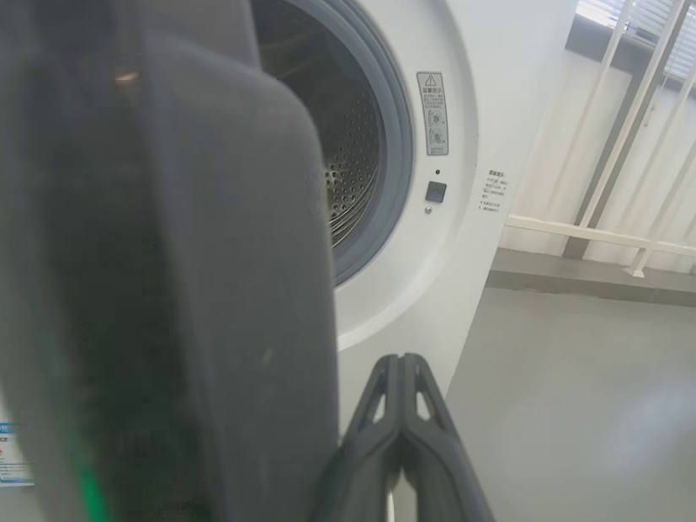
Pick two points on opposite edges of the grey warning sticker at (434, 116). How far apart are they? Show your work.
Physical size ≈ 8.2 cm
Opposite edges: (429, 72), (439, 155)
Size in the image = √((439 − 429)² + (155 − 72)²) = 84 px
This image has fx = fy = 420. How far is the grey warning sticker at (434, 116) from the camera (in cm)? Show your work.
Distance from the camera = focal length × physical size ÷ size in the image = 420 × 8.2 ÷ 84 = 41.0 cm
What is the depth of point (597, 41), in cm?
123.1
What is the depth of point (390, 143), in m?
0.435
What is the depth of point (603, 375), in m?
1.086
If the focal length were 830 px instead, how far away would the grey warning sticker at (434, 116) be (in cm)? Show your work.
Distance from the camera = focal length × physical size ÷ size in the image = 830 × 8.2 ÷ 84 = 81.0 cm
